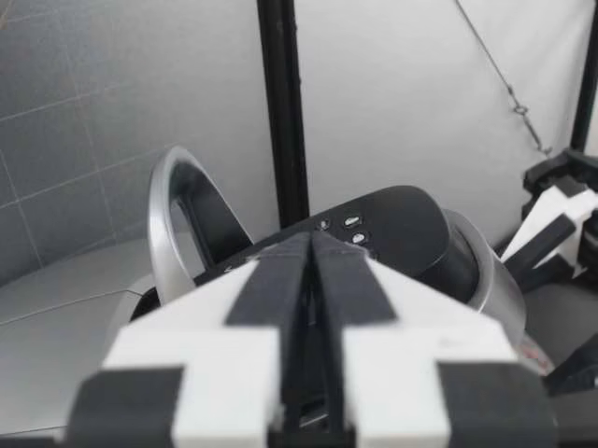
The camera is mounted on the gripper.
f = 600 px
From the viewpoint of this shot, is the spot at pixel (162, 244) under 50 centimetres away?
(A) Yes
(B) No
A
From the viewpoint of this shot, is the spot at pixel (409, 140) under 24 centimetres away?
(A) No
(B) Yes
A
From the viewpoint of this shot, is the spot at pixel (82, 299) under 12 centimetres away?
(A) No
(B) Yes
A
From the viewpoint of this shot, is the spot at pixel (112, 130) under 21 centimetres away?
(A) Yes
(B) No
B
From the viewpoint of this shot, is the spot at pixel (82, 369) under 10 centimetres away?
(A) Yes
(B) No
B
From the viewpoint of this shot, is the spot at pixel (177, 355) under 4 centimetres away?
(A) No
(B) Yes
A
